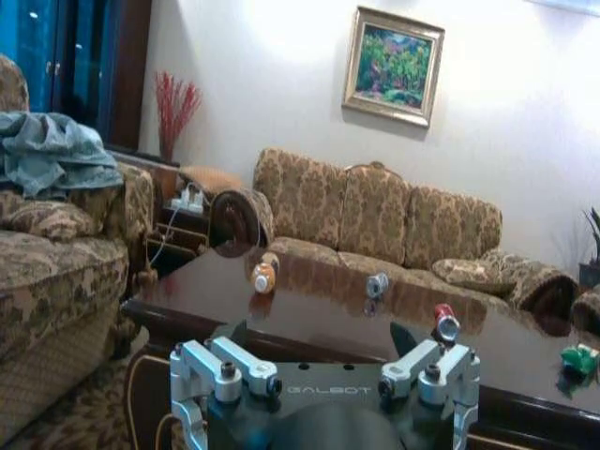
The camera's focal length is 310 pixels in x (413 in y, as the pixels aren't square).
Q: The spot at pixel (476, 200) is how far from the camera (cm)? Tell me briefly.
A: 250cm, roughly.
Q: Work out how far the spot at pixel (113, 315) is from the camera's viewpoint. In cm, please. Tell me briefly.
A: 131cm or so.
Q: What's the as-the-crow-flies distance from the spot at pixel (180, 373) to the spot at pixel (284, 24) (cm)? Answer in a sentence.
A: My estimate is 291cm.
